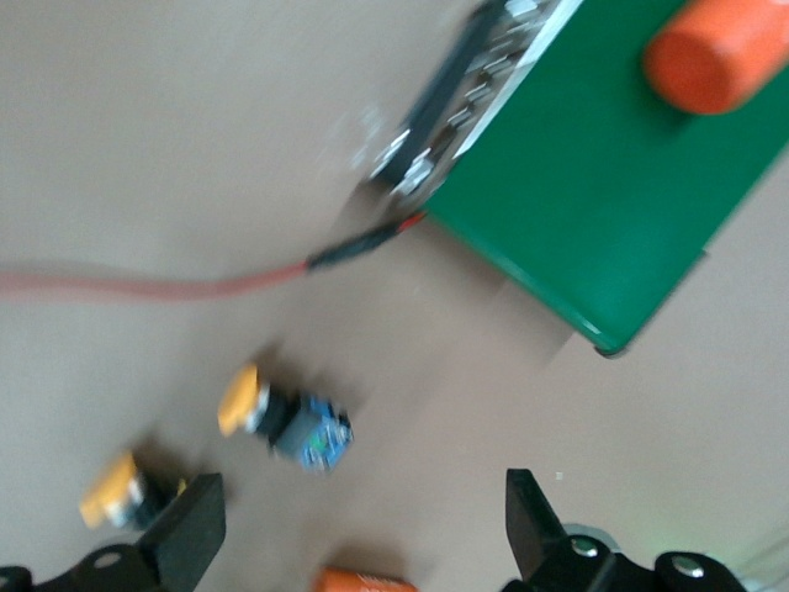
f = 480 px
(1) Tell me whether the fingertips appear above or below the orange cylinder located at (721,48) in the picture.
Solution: below
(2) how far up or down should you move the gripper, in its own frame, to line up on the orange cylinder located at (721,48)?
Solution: up 17.0 centimetres
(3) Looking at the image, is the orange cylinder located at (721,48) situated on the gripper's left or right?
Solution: right
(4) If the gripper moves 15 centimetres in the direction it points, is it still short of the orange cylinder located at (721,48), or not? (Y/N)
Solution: N
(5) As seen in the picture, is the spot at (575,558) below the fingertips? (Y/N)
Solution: Y
